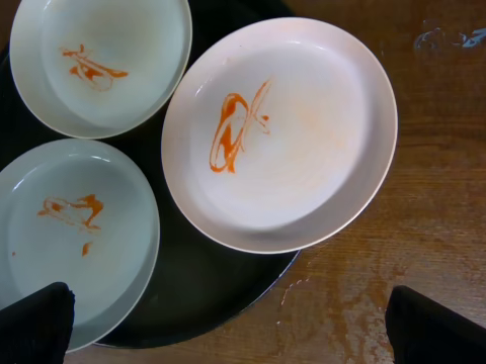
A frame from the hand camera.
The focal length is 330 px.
1. the plate @ [278, 140] how wide
Reply in plain English.
roughly 18.4 cm
2. what is distance of the plate @ [278, 140] to the camera
Reply in plain English.
Around 27.1 cm.
3. Please report the distance between the lens and the dark tray @ [212, 279]. Reply in plain English.
About 28.1 cm.
